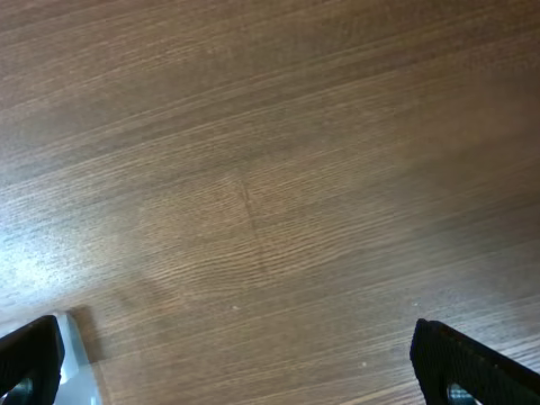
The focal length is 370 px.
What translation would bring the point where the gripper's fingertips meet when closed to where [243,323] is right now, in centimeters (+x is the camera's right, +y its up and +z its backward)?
(-1.7, -7.0, -22.1)

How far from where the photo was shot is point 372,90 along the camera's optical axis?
1.059 ft

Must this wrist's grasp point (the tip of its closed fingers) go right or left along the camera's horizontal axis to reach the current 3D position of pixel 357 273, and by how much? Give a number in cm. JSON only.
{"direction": "right", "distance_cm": 8.1}

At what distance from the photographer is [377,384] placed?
12.57 inches

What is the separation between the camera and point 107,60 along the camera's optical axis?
0.315m

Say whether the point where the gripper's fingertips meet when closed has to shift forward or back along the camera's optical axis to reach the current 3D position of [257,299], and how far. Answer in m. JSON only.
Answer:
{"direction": "forward", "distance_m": 0.222}

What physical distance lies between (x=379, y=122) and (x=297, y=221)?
0.366 feet

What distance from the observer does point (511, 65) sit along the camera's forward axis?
327 millimetres

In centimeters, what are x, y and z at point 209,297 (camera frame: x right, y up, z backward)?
(-5.3, -8.3, -31.5)

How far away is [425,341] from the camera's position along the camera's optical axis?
0.092m

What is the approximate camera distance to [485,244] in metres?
0.324

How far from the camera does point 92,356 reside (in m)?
0.310

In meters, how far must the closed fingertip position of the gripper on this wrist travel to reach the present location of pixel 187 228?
0.230

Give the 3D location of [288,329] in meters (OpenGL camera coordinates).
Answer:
(0.016, -0.109, -0.317)

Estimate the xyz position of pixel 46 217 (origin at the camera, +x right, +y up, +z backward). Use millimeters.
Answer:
(-199, -14, -310)

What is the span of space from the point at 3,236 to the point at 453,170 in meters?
0.400

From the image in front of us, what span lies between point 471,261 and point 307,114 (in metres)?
0.190

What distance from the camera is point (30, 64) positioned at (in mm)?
313

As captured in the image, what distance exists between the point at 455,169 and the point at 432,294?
0.109 meters

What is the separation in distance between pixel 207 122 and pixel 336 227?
0.145m

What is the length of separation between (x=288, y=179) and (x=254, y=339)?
14.1cm

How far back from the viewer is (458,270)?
0.323 m
